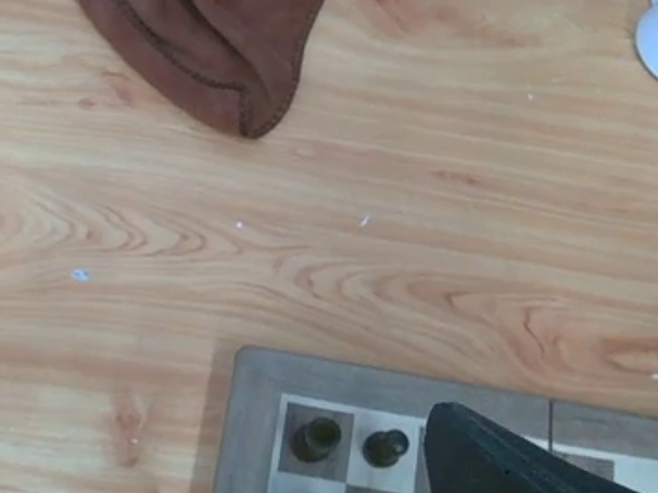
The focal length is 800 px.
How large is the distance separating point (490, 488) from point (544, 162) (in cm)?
35.7

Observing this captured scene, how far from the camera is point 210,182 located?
0.41 metres

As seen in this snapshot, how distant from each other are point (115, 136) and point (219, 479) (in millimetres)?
183

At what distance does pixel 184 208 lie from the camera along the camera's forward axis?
15.65 inches

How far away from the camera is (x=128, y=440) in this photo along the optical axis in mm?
349

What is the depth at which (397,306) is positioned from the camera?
1.323 feet

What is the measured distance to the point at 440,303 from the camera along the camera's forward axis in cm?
40.9

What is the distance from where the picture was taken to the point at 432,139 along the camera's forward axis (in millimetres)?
444

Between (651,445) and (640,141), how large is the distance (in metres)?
0.18

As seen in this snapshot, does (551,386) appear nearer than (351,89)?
Yes

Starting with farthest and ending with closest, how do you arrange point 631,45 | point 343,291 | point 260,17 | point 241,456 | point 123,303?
point 631,45, point 260,17, point 343,291, point 123,303, point 241,456

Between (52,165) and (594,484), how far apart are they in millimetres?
341

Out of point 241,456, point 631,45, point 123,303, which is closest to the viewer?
point 241,456

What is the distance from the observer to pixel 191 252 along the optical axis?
0.39 metres

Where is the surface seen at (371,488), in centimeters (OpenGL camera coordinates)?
(1.7, -10.3, -34.0)

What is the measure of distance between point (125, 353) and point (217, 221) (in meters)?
0.08

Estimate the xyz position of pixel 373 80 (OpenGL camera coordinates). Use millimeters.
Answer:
(22, 89, -450)

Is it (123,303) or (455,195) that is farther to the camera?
(455,195)

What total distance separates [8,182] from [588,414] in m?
0.29

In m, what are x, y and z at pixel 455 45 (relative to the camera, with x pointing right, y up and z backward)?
(0.067, 0.110, -0.470)

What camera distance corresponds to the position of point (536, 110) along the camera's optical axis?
46.6 centimetres

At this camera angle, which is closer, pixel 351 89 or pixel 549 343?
pixel 549 343

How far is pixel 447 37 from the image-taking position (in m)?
0.47
